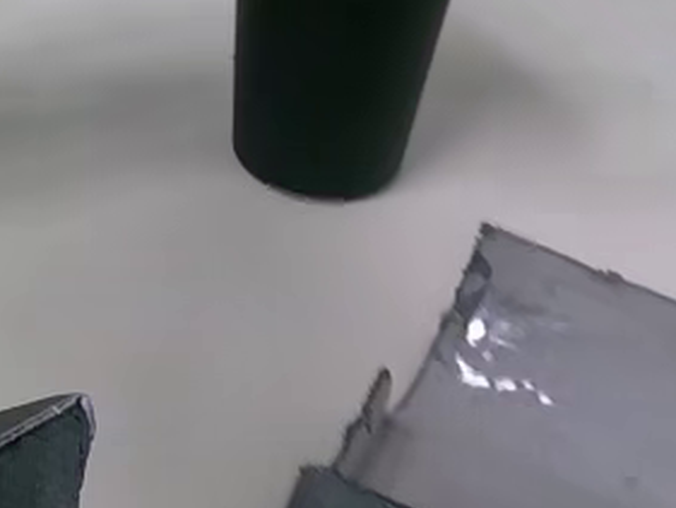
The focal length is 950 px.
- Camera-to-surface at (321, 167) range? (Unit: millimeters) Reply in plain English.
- As far as I can tell, the surface at (321, 167) is 304 mm from the camera.
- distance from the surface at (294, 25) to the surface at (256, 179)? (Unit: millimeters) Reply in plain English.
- The straight-line distance between the surface at (294, 25) and the surface at (256, 179) is 59 mm.
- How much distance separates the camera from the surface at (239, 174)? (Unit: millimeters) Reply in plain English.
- The surface at (239, 174) sits 318 mm from the camera.
